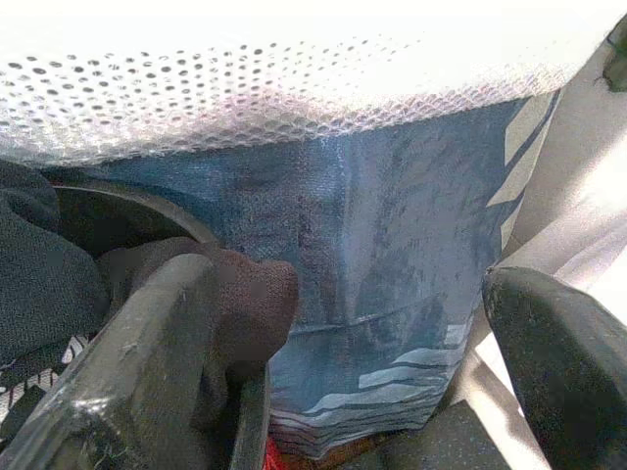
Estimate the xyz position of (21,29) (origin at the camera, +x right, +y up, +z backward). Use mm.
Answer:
(-113, 78, -152)

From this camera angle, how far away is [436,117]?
27.7cm

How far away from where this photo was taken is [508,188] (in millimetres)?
388

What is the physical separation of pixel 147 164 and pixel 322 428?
403 mm

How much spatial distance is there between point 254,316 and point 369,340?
29.1 cm

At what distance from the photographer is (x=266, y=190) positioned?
27.2 centimetres

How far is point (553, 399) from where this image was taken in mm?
72

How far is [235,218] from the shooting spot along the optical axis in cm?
28.4

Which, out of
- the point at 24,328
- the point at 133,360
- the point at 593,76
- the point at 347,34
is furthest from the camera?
the point at 593,76

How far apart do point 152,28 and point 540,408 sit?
18.4 centimetres

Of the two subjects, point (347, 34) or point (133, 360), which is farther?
point (347, 34)

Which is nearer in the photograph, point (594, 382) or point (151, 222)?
point (594, 382)

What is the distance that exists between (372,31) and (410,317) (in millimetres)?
304

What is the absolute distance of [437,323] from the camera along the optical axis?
454mm

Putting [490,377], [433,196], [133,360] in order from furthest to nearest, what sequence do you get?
[490,377] → [433,196] → [133,360]

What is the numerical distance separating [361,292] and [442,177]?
4.79 inches

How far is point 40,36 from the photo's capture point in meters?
0.155

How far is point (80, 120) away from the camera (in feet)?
0.620

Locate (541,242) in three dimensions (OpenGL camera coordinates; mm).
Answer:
(283, -10, -502)

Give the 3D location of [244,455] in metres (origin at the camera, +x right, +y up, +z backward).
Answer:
(-0.026, -0.080, -0.143)

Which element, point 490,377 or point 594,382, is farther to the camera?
point 490,377

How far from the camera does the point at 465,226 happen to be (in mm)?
387
